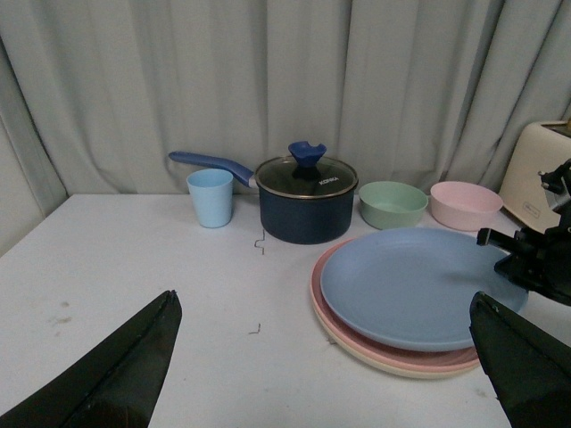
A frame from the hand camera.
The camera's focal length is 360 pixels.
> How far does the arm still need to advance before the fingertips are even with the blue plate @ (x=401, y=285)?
The blue plate @ (x=401, y=285) is 0.272 metres ahead.
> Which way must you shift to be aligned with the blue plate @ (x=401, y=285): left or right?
Right, judging by the image.
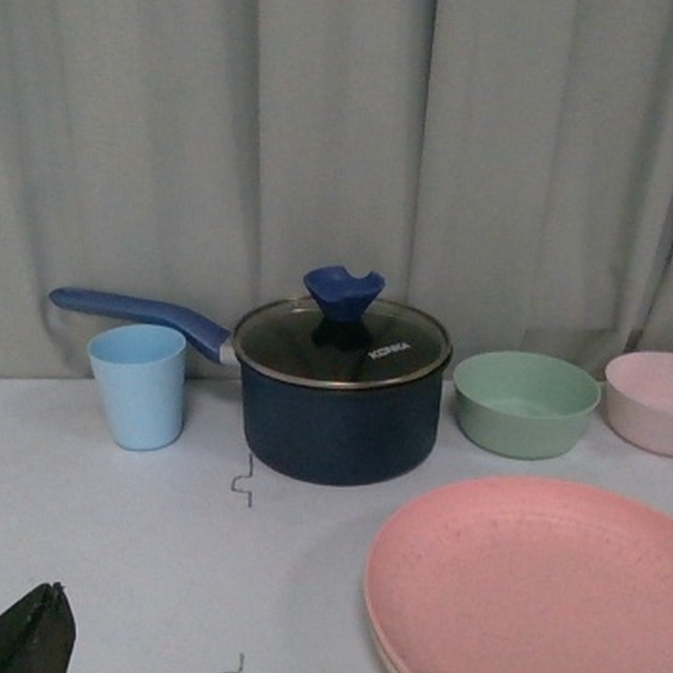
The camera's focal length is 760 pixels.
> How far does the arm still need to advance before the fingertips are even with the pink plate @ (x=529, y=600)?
The pink plate is 0.268 metres ahead.
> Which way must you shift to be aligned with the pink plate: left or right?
Right, judging by the image.
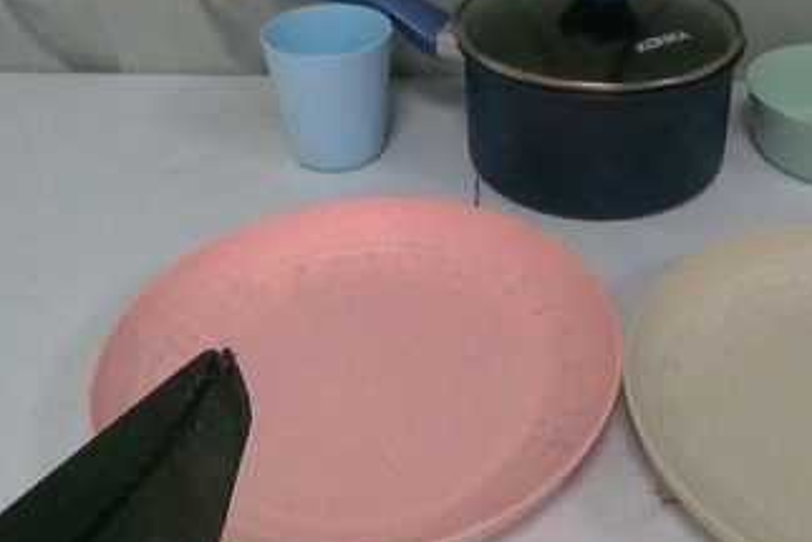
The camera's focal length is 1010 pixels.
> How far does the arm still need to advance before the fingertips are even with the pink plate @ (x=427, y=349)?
The pink plate is 0.295 metres ahead.
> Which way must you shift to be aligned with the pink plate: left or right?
Left, judging by the image.
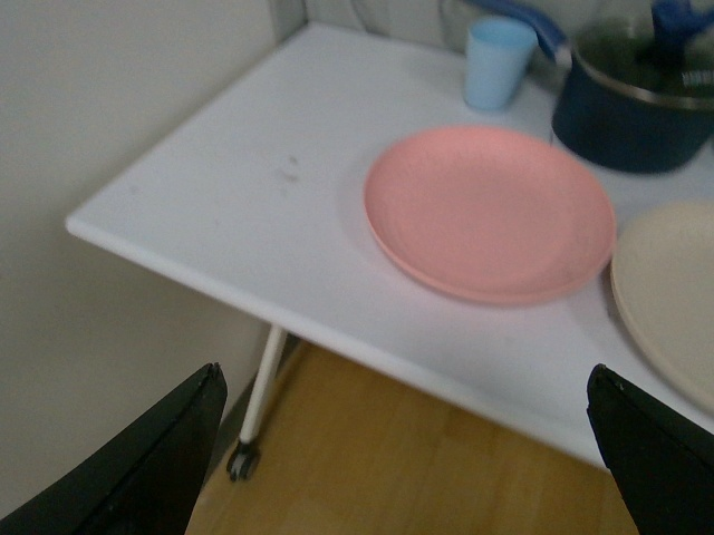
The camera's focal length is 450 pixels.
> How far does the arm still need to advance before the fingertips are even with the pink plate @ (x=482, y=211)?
The pink plate @ (x=482, y=211) is 0.333 metres ahead.
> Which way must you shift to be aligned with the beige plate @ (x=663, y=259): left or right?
Right, judging by the image.
